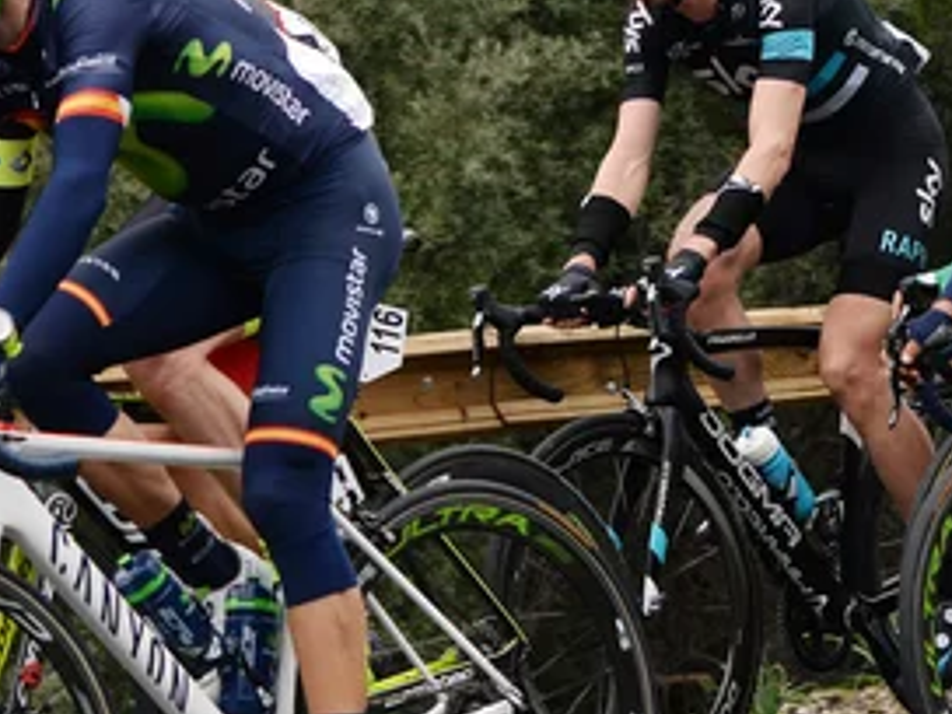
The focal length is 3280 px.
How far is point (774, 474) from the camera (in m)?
8.383
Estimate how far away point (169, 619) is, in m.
6.402
